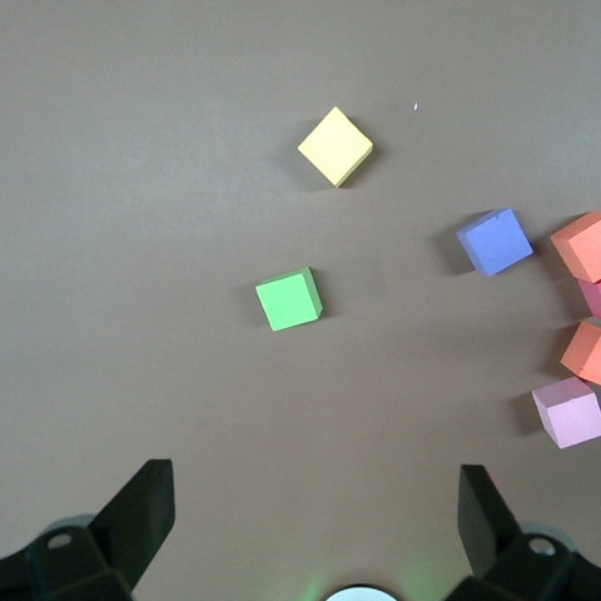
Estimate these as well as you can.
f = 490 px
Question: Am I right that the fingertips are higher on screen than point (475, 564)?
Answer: Yes.

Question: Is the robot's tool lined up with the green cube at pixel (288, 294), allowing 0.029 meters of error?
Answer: No.

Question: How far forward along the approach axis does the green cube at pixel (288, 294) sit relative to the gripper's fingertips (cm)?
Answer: Around 43.1 centimeters forward.

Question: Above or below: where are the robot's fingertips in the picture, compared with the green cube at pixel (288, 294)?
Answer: The robot's fingertips appear below the green cube at pixel (288, 294) in the picture.

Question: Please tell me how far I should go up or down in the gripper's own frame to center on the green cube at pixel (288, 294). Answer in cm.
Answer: It's 3.8 centimeters up.

